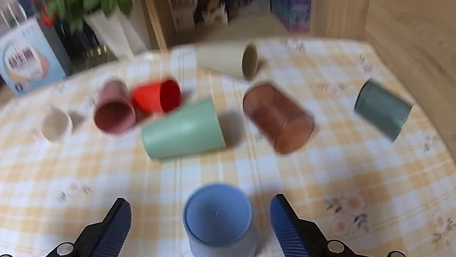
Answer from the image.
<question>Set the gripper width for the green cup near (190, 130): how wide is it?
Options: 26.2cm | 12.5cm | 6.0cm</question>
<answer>6.0cm</answer>
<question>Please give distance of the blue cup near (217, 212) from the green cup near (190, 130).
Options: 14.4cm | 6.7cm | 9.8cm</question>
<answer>14.4cm</answer>
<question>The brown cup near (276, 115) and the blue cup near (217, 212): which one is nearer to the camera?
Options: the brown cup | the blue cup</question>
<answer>the blue cup</answer>
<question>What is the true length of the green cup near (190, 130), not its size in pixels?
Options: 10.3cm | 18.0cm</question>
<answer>10.3cm</answer>
